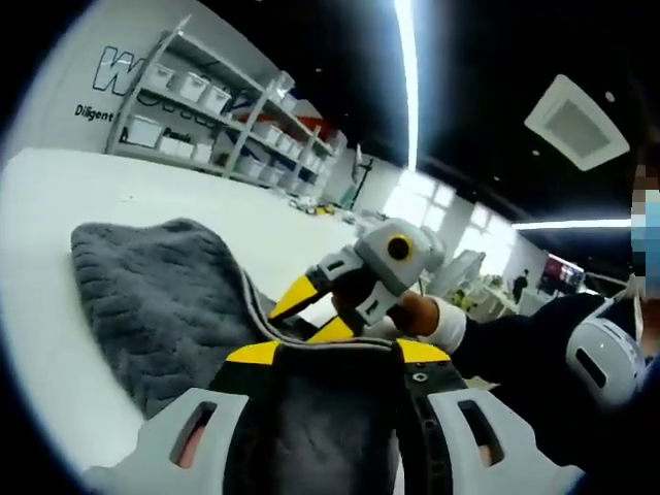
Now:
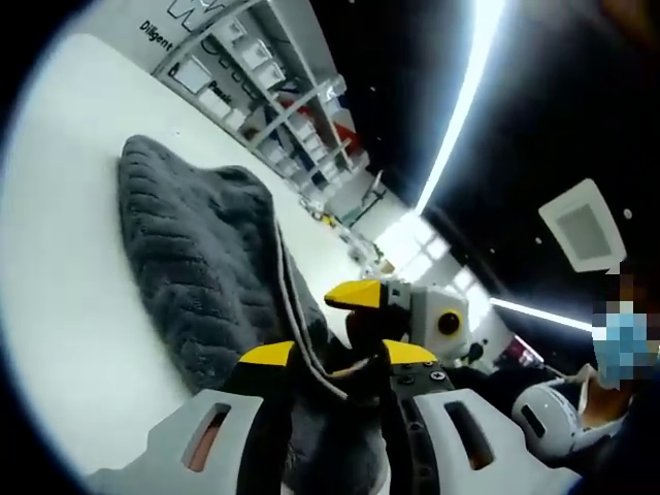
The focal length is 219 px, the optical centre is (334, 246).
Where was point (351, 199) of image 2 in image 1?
[342, 181]
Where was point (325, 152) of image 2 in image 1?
[300, 147]
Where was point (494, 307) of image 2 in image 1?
[519, 233]
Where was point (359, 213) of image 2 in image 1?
[355, 192]
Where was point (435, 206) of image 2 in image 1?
[426, 157]
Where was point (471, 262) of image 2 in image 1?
[481, 197]
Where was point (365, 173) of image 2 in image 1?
[348, 151]
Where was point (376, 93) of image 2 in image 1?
[324, 72]
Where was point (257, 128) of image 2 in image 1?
[226, 152]
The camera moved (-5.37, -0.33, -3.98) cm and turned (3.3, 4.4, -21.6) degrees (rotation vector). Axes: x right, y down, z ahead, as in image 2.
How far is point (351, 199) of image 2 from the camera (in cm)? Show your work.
In image 1: (342, 181)
Lens distortion: small
Without the rotation = (342, 181) rotated by (-3.3, -4.4, 21.6) degrees = (346, 199)
Disparity in x = 346 - 351 = -5 px, too small to triangulate
Estimated depth ~ 572.0 cm
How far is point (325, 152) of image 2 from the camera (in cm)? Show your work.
In image 1: (300, 147)
Lens distortion: too large to triangulate
Estimated depth ~ 358.5 cm
